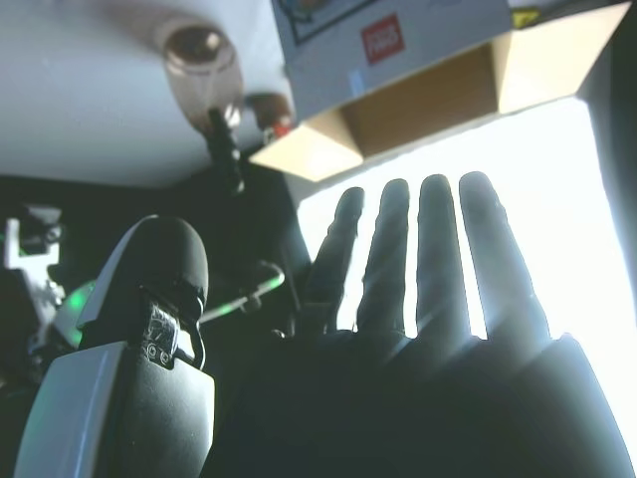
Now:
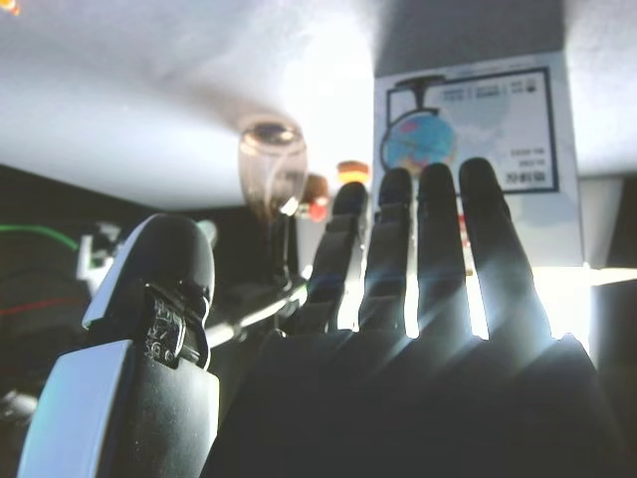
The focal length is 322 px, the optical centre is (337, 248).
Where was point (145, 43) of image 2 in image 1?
[15, 48]
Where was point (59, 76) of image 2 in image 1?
out of view
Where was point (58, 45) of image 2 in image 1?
out of view
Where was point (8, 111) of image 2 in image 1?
out of view
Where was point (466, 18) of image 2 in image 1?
out of view
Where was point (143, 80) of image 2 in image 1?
[36, 87]
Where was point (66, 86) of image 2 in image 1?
out of view
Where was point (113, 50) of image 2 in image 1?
out of view
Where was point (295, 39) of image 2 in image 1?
out of view
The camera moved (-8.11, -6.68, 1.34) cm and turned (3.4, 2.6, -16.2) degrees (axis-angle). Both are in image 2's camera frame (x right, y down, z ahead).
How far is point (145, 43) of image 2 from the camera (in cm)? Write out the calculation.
In image 1: (15, 48)
Lens distortion: too large to triangulate
Depth ≈ 25.8 cm
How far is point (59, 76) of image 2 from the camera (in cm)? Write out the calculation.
In image 1: out of view, so can't triangulate
Depth ≈ 30.9 cm
